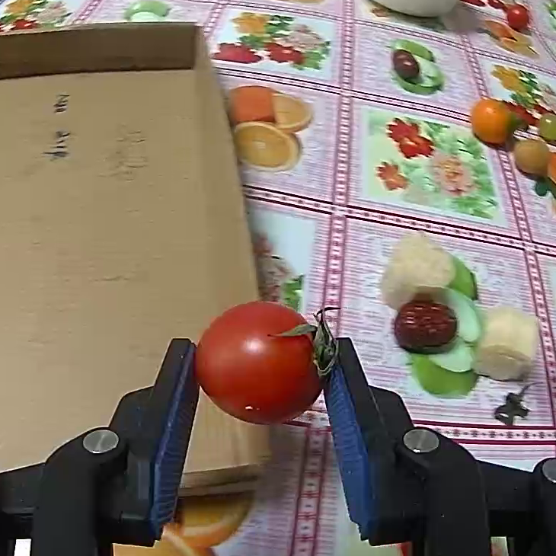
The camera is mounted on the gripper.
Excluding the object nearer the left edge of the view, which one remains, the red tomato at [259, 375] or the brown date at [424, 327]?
the brown date
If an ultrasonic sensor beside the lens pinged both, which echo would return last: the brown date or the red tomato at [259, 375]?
the brown date
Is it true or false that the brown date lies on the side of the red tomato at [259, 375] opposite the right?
false
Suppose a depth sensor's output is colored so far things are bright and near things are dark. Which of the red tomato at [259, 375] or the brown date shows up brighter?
the brown date
